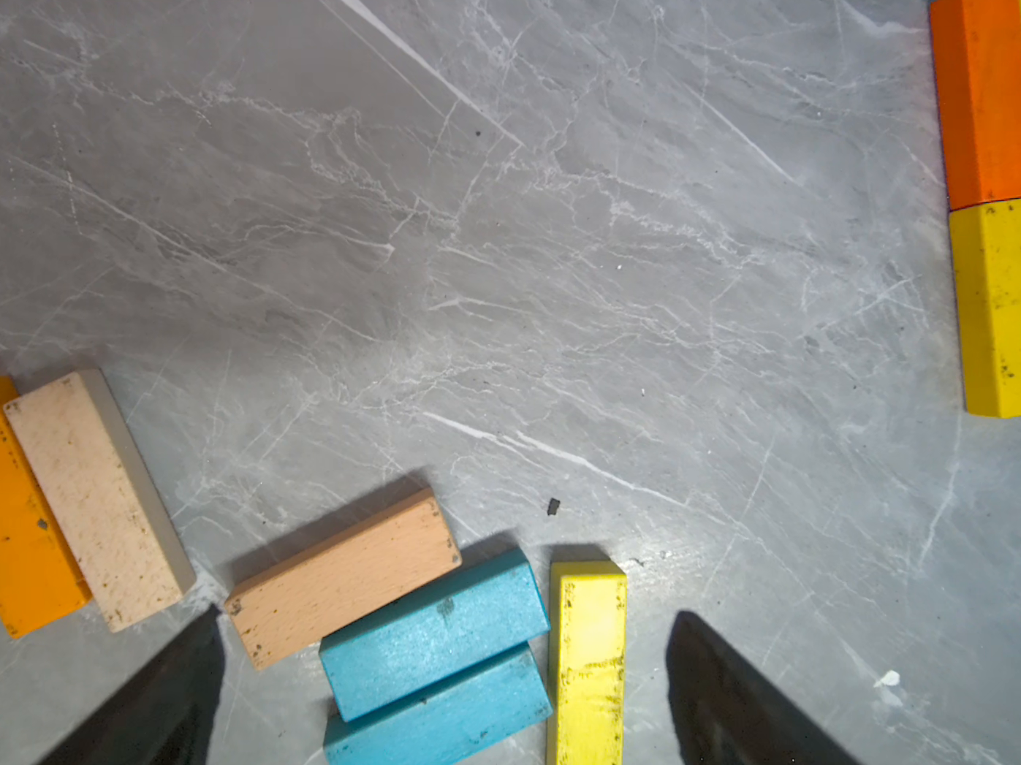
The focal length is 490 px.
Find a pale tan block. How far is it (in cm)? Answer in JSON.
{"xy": [67, 420], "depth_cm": 17.9}
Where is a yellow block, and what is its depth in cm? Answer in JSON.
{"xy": [589, 584], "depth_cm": 20.2}
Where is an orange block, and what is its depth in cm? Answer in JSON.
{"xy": [9, 527], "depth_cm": 17.8}
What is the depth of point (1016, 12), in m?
0.216
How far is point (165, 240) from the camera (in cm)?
19.5
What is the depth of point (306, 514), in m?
0.203
